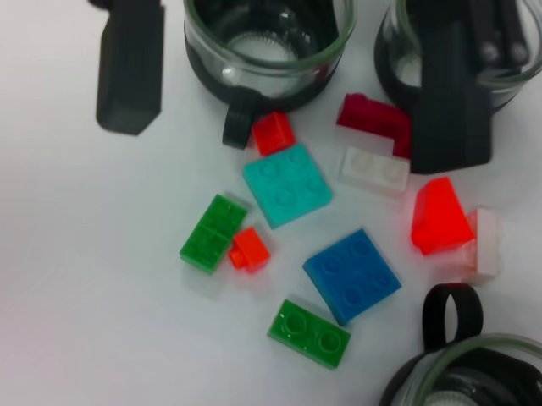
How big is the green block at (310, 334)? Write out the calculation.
True span ≈ 3.1 cm
Endpoints: (276, 317), (343, 352)
Apparent span = √((343 - 276)² + (352 - 317)²) = 76 px
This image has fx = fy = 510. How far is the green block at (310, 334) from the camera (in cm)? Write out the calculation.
Depth = focal length · true span / apparent span = 510 · 3.1 / 76 = 20.8 cm
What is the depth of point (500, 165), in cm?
26.6
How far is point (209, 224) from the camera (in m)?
0.224
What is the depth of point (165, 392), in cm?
20.7
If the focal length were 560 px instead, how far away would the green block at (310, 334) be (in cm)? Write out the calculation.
Depth = focal length · true span / apparent span = 560 · 3.1 / 76 = 22.8 cm
